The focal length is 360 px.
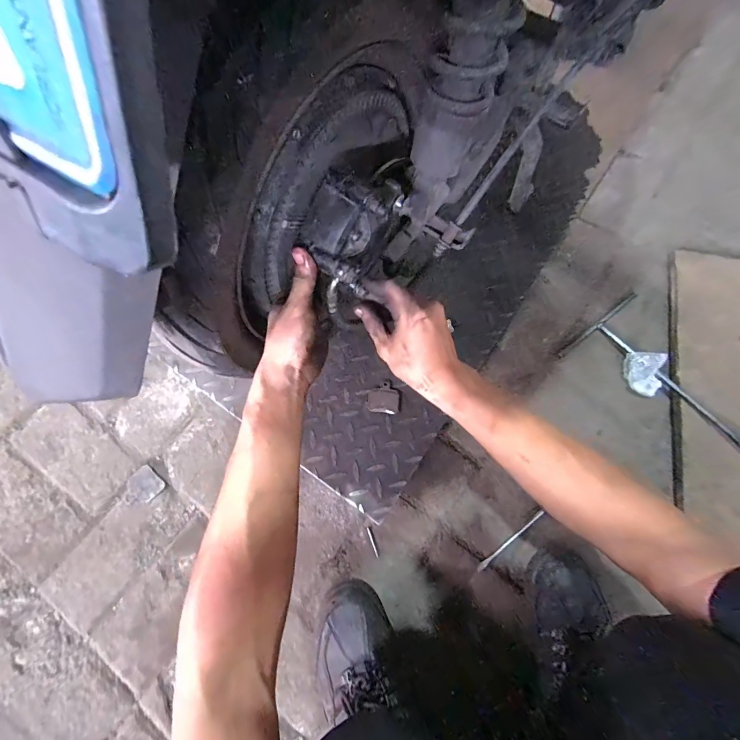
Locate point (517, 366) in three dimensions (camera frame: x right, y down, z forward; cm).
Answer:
(25.2, -0.6, 61.6)

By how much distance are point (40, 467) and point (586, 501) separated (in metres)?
0.740

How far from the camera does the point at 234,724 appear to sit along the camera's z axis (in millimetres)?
197

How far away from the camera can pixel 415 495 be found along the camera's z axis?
55.5 cm

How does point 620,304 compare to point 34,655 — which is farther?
point 620,304

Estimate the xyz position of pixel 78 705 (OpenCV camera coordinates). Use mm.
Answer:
(-385, 443, 474)

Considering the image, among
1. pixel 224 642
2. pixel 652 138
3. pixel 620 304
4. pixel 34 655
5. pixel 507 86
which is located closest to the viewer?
pixel 224 642

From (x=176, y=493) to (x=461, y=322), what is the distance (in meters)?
0.548

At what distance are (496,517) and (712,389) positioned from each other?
1.421 ft

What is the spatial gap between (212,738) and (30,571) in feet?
1.711

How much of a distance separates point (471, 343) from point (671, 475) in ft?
1.226

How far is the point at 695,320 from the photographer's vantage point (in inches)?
24.46

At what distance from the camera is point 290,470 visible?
0.301m

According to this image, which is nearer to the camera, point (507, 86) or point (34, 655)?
point (507, 86)

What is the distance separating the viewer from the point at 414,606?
1.679 feet

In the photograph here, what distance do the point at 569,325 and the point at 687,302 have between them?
0.201m

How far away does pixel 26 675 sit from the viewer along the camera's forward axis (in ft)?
1.574

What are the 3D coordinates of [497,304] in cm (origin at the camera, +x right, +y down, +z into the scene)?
(23.0, -11.7, 64.7)

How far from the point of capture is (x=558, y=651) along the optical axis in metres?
0.439

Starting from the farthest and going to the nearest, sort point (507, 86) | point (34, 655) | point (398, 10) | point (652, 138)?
point (652, 138) > point (34, 655) > point (507, 86) > point (398, 10)

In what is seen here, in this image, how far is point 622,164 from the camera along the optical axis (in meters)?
0.746

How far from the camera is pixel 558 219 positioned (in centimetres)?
71.4

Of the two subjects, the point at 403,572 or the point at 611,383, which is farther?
the point at 611,383
